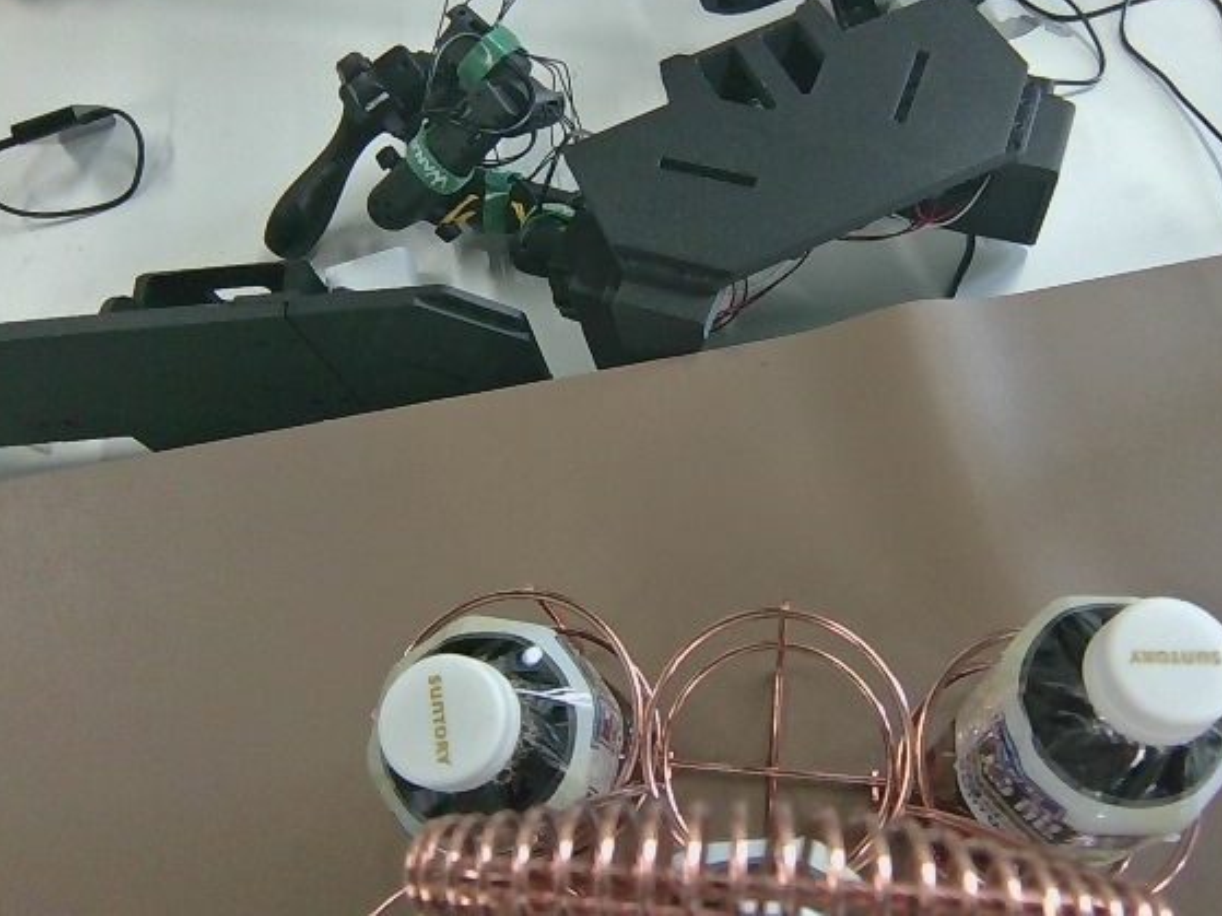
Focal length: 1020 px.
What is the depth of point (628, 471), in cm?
48.8
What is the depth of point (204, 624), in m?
0.470
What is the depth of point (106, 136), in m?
0.727
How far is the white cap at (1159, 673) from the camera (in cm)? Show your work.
Actual size ≈ 3.4 cm
Endpoints: (1106, 720), (1218, 622)
Size in pixels = sqrt((1218 - 1106)^2 + (720 - 622)^2) = 149 px
Depth = focal length * actual size / size in pixels = 1020 * 3.4 / 149 = 23.3 cm
